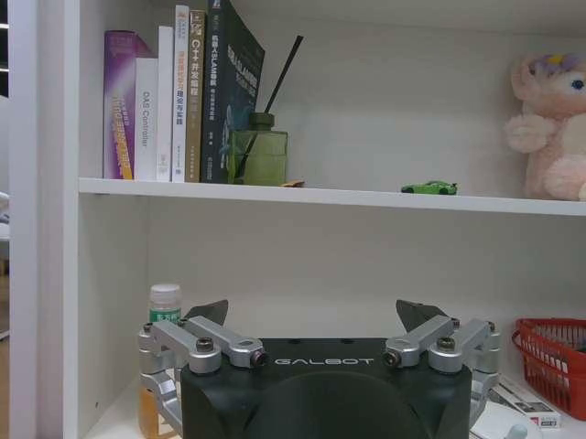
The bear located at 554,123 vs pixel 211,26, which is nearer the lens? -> Pixel 211,26.
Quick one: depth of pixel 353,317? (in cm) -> Approx. 71.2 centimetres.
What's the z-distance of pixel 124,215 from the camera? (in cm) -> Approx. 57.2 centimetres.
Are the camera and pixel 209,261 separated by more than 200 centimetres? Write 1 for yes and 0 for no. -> 0
